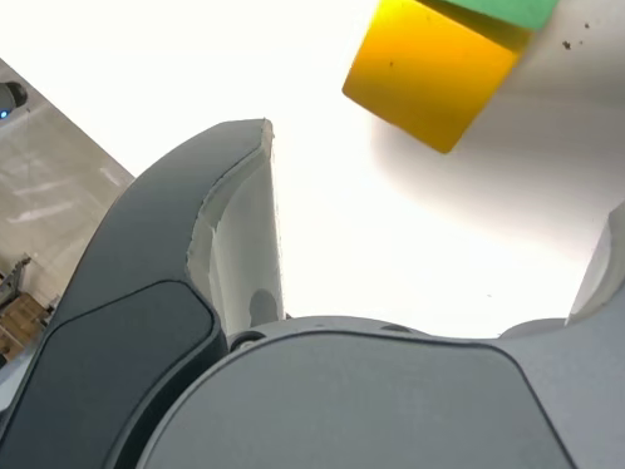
Q1. In this picture, how far from the camera is the yellow cube?
A1. 135 mm

Q2. how wide the yellow cube is?
A2. 39 mm

